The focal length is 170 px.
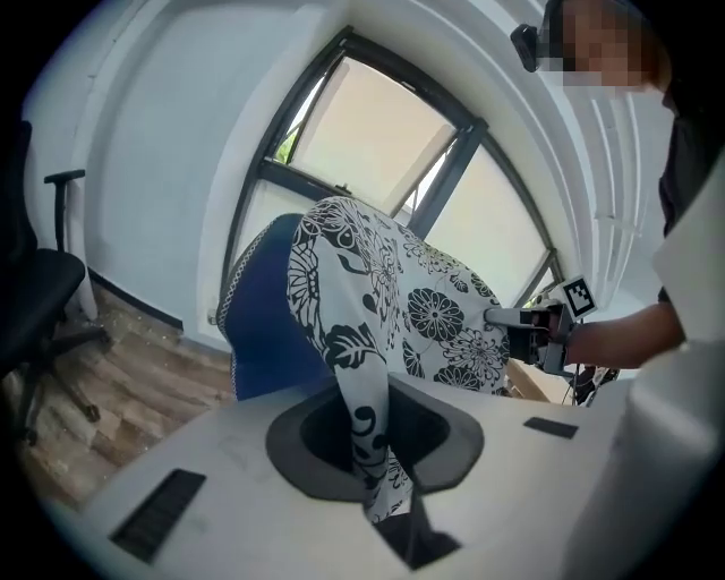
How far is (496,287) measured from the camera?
136.3 cm

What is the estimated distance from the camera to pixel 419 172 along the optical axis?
0.929 meters

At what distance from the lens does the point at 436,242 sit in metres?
1.004

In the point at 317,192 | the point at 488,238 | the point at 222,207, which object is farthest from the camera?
the point at 488,238

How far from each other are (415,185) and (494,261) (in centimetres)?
88.0

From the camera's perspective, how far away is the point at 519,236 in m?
1.104

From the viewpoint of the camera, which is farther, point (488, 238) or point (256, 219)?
point (488, 238)

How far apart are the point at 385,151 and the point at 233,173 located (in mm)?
801

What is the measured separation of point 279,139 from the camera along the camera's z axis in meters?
0.570

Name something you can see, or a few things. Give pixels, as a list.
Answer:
- blue chair (262, 335)
- cushion (386, 317)

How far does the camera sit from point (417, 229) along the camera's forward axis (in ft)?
2.867

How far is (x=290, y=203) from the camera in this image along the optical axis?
0.749 meters

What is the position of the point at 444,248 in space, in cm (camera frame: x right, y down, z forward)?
(52.0, -27.3, 103.6)

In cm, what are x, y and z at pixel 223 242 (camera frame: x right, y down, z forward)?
(-66.0, -22.4, 65.3)

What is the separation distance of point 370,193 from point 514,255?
133.7 centimetres

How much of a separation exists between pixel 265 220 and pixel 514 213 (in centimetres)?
167.1

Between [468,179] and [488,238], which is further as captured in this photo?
[488,238]

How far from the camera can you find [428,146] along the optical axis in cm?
81.6
